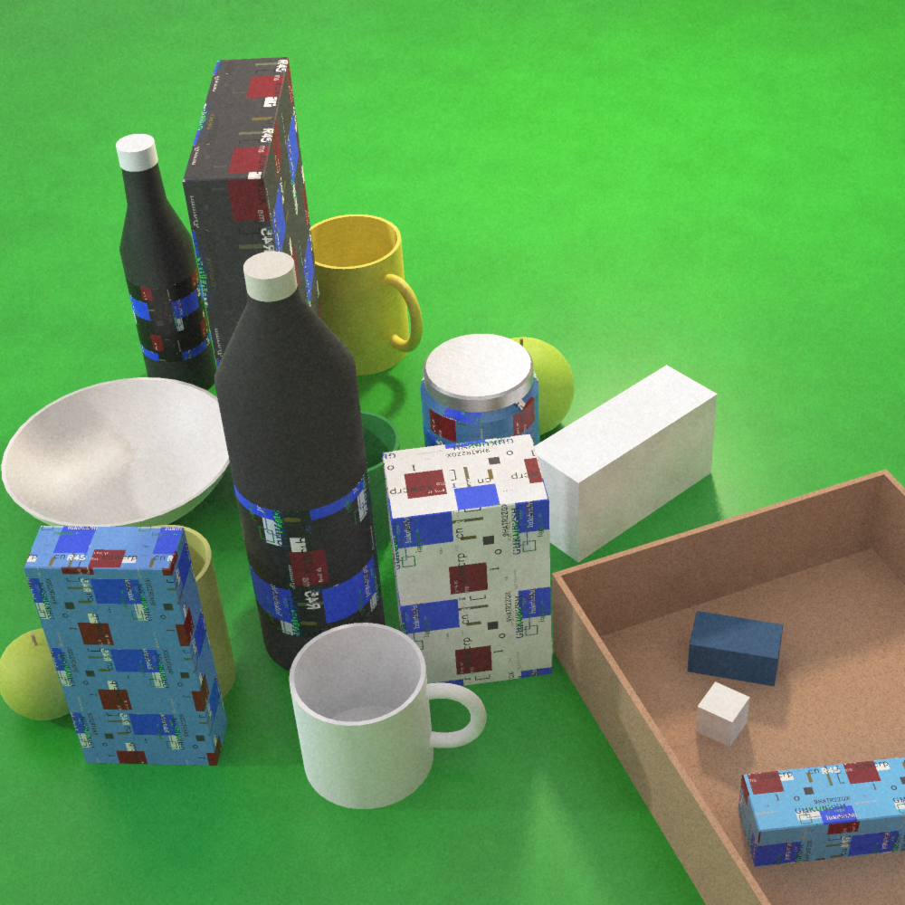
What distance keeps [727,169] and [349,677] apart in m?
0.793

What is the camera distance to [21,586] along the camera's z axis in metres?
1.147

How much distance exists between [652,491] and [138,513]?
402 mm

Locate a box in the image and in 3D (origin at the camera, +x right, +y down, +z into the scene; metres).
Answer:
(472,557), at (0.013, 0.067, 0.972)

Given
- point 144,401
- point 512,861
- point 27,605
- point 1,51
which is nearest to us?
point 512,861

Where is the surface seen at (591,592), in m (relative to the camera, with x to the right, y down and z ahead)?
(0.095, 0.096, 1.041)

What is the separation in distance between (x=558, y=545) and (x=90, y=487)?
1.254ft

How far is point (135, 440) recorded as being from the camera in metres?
1.260

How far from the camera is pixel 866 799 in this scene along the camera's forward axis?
2.986 ft

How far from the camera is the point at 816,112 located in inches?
65.12

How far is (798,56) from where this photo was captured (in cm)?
176.0

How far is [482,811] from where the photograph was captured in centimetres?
96.6

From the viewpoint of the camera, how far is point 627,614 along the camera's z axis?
106.9cm

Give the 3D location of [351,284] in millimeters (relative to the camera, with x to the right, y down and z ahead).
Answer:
(-84, -140, 1269)

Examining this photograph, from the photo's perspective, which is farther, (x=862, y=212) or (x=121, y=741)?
(x=862, y=212)

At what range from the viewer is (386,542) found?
116.3cm

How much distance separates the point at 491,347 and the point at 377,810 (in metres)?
0.354

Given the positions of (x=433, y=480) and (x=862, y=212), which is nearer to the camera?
(x=433, y=480)
